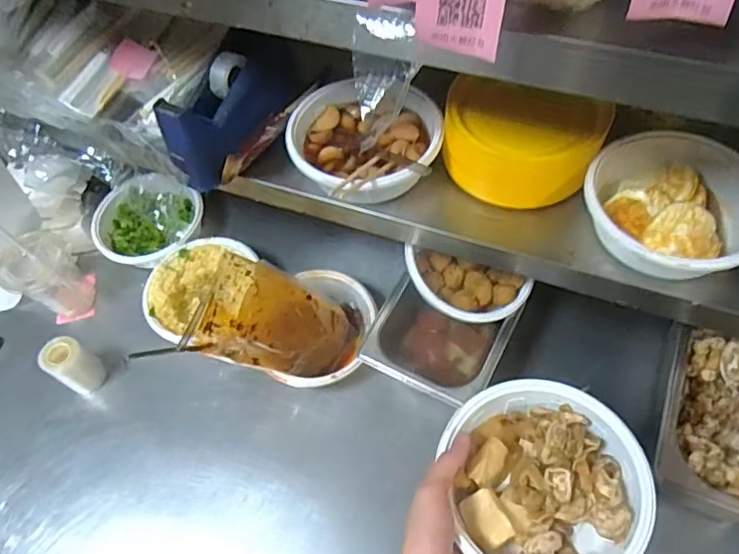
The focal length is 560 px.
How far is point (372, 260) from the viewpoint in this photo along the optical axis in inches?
36.39

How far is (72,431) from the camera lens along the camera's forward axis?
2.483 ft

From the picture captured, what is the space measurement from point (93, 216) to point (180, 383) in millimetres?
325

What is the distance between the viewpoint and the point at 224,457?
71.9 cm

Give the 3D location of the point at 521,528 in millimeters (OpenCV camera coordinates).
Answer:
(128, 212, 471)

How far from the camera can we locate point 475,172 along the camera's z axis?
62.2 cm

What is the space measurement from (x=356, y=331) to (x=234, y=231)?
0.964ft

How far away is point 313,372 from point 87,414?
31.3 cm

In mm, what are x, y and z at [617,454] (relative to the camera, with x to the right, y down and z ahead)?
(214, 153, 481)

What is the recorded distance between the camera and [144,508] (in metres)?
0.694

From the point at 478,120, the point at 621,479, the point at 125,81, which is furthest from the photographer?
the point at 125,81

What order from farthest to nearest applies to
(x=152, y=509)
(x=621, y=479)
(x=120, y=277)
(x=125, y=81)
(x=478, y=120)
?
(x=120, y=277), (x=125, y=81), (x=152, y=509), (x=478, y=120), (x=621, y=479)

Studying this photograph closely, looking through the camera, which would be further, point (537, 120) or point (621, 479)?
point (537, 120)

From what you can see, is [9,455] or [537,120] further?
[9,455]

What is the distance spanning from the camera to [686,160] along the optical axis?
0.579m

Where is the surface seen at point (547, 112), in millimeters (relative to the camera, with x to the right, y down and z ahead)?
(192, -178, 603)

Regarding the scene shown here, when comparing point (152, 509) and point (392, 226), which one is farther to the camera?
point (392, 226)

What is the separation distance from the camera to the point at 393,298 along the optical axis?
72.9cm

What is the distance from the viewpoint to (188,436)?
0.727 m

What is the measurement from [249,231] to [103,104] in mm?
287

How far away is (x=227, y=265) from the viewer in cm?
70.2

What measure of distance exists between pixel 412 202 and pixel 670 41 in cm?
31.9

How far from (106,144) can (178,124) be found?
7.34 inches
